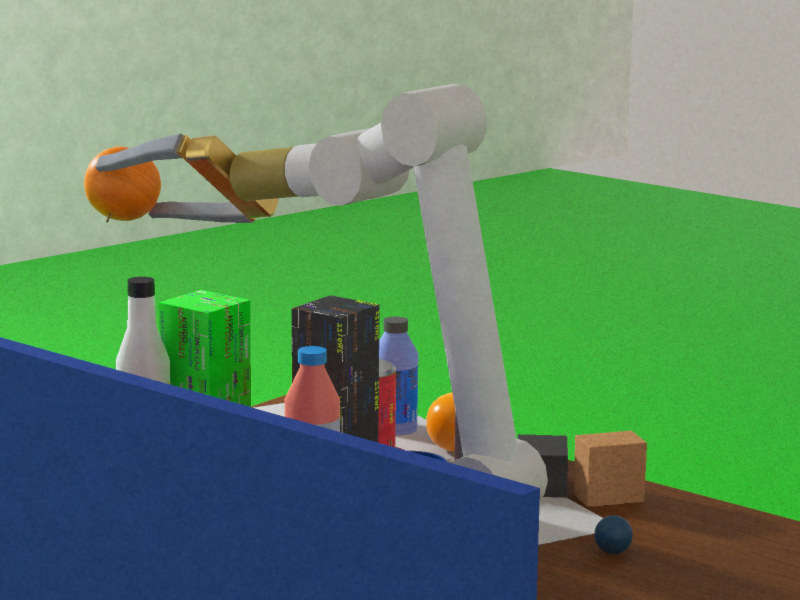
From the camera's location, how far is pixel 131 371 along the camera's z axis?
2250mm

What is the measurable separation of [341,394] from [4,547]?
0.535 m

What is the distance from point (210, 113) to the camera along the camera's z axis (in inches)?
255.54

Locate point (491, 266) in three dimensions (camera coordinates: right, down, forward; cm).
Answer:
(27.5, -10.1, 611.8)

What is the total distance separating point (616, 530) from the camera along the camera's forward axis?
2.081 metres

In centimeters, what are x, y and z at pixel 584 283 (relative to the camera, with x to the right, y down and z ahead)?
(53.8, -4.8, 593.0)

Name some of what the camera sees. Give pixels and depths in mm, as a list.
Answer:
- ball [613, 534]: 2080 mm

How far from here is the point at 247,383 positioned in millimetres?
2321

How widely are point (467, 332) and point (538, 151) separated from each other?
5.839 m

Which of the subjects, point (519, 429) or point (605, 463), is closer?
point (605, 463)

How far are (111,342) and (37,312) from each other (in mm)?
376

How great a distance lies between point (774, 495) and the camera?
166.11 inches

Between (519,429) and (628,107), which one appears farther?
(628,107)

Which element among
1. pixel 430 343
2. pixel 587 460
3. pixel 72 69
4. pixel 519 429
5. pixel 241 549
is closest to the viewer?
pixel 241 549

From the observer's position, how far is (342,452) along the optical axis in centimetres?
149.0

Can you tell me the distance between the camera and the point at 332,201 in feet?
6.088

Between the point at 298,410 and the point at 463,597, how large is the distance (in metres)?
0.735

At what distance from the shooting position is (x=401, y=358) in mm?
2439
